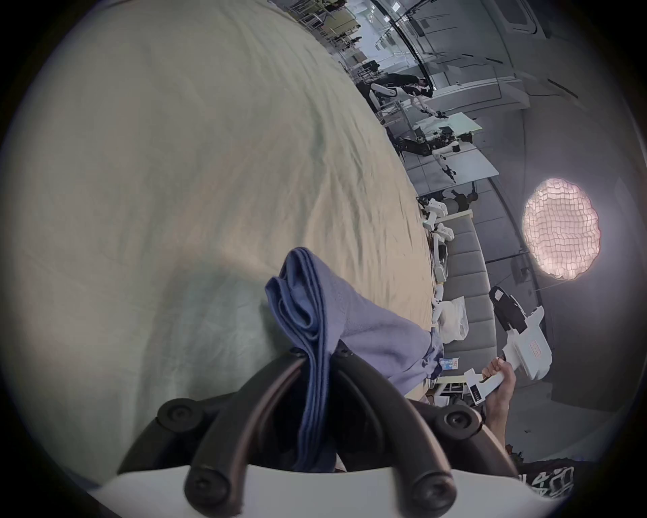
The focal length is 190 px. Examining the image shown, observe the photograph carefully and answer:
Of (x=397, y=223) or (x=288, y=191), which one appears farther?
(x=397, y=223)

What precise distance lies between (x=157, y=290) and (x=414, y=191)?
1337mm

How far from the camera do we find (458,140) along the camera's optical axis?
1956mm

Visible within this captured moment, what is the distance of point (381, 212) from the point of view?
1.154ft

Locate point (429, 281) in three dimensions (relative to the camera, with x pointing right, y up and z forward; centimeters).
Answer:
(45.5, -9.6, 74.5)

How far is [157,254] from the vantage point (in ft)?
0.230

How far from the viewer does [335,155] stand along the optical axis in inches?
9.44

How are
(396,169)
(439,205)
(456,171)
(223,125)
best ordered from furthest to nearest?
(456,171) → (439,205) → (396,169) → (223,125)

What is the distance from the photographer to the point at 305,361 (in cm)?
8.3

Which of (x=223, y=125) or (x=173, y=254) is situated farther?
(x=223, y=125)

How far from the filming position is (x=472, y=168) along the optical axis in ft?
7.355

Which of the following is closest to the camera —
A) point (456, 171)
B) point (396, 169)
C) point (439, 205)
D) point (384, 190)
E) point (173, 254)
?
point (173, 254)

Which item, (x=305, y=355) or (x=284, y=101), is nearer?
(x=305, y=355)

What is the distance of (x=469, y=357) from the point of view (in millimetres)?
794

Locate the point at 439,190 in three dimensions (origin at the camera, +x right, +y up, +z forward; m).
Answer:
(1.781, 1.070, 2.488)

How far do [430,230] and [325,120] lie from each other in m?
1.015

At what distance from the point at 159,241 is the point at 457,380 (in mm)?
1270

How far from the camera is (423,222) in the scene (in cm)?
102.0

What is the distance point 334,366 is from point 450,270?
4.378 feet

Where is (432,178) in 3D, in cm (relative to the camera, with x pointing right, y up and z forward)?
(181.7, 135.6, 270.0)

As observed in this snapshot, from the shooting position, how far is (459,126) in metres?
2.555

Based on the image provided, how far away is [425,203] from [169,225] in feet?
4.141

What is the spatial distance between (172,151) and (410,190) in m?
1.026
